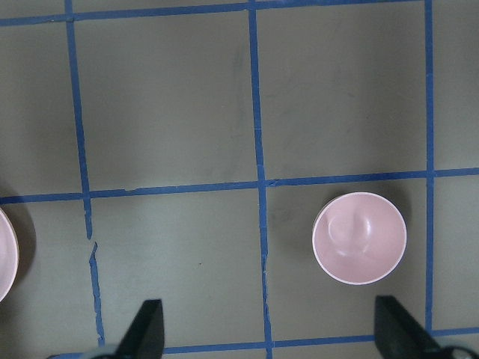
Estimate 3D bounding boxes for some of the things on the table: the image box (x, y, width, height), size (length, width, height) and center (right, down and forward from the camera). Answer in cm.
1. pink bowl: [312, 192, 94, 93]; [11.5, 10.9, 4.7]; [15.5, 7.9, 46.4] cm

